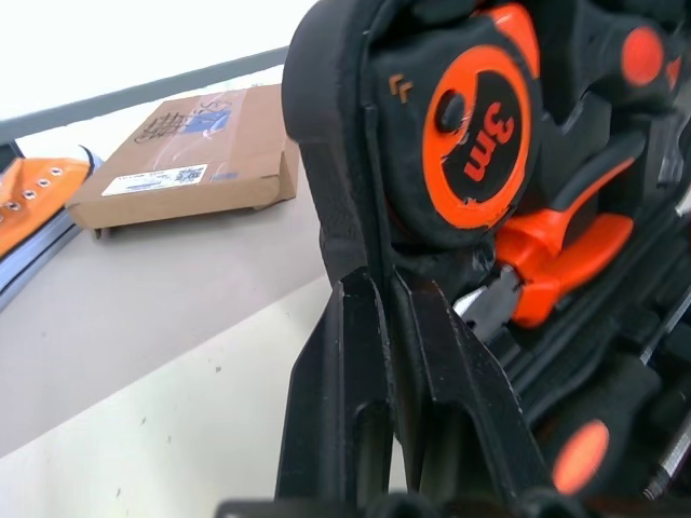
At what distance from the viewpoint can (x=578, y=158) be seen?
0.14m

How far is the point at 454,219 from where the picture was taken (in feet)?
0.33

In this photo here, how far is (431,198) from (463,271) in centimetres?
2.6

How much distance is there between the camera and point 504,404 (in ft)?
0.20

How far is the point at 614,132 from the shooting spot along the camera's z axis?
0.491ft

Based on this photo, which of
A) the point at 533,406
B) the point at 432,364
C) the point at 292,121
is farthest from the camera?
the point at 533,406

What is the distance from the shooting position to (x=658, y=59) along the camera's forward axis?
13.2cm

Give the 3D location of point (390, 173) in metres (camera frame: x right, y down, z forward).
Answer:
(0.009, -0.018, 0.088)

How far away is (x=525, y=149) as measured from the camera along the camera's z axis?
0.11m

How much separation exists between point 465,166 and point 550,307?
2.72 inches

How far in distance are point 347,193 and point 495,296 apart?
64mm

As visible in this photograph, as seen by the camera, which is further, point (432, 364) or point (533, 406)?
point (533, 406)

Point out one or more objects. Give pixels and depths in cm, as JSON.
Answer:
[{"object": "tape measure", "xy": [466, 128], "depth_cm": 9.5}]

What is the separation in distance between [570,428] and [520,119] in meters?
0.09

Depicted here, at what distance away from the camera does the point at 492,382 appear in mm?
63

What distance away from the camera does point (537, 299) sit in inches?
5.39

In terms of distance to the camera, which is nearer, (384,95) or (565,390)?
(384,95)

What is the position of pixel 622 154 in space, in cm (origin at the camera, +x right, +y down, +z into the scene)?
(9.7, -3.7, 14.7)
